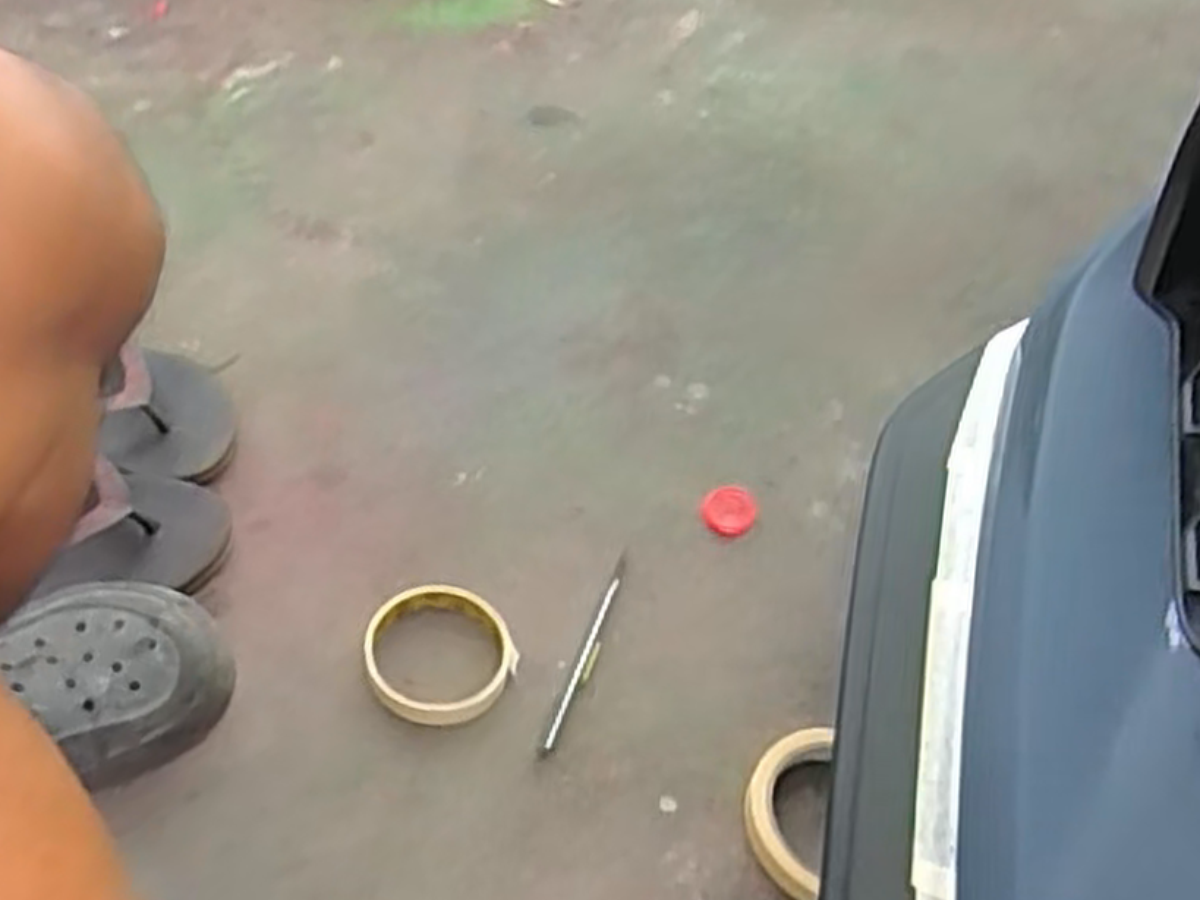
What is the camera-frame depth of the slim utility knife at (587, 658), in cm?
68.6
